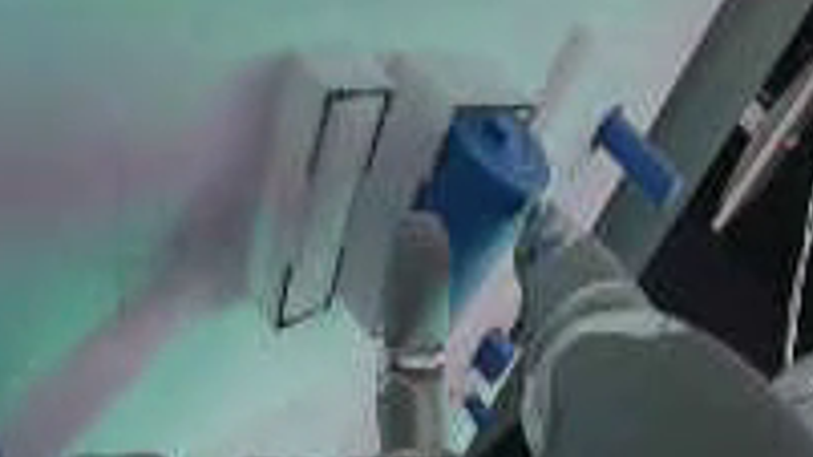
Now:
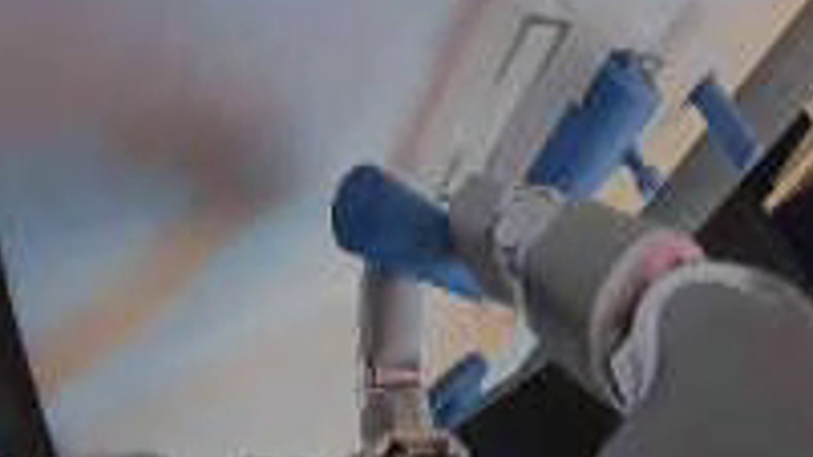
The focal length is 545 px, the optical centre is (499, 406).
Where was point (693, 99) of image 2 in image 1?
[598, 140]
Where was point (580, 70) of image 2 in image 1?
[422, 140]
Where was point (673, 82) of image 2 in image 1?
[560, 129]
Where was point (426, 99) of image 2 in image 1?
[244, 209]
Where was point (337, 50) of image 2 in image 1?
[106, 184]
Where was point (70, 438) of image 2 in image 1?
out of view
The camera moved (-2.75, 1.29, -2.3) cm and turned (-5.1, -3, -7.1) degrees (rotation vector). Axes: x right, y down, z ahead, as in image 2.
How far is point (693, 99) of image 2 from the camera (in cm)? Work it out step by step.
Match in image 1: (598, 140)
Lens distortion: too large to triangulate
Depth ≈ 24.5 cm
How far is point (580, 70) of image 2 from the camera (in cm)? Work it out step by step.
Match in image 1: (422, 140)
Lens distortion: too large to triangulate
Depth ≈ 14.2 cm
